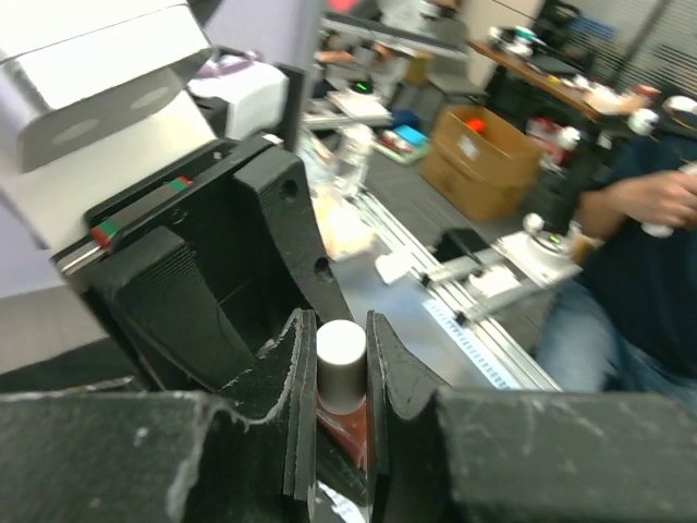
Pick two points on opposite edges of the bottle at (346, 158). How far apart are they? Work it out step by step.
Physical size: about 8.0 cm
Edge pixels: (334, 156), (368, 164)
Apparent size = sqrt((368 - 334)^2 + (164 - 156)^2) = 35 px
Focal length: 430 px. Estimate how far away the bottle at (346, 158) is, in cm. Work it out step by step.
Distance = focal length * physical size / apparent size = 430 * 8.0 / 35 = 98.3 cm
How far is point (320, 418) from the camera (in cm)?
13.9
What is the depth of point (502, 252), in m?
1.04
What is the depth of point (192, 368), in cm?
12.1
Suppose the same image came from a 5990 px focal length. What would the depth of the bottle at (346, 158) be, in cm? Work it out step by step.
Distance = focal length * physical size / apparent size = 5990 * 8.0 / 35 = 1369.1 cm
